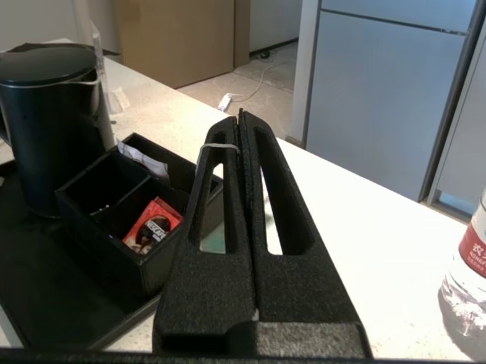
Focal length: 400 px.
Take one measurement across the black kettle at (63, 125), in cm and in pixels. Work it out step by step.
Real size ≈ 12.8 cm
Edge pixels: (4, 139), (108, 116)
Apparent size = √((108 - 4)² + (139 - 116)²) = 107 px
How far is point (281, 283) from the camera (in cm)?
7.2
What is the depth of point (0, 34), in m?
1.943
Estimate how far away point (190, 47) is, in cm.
291.0
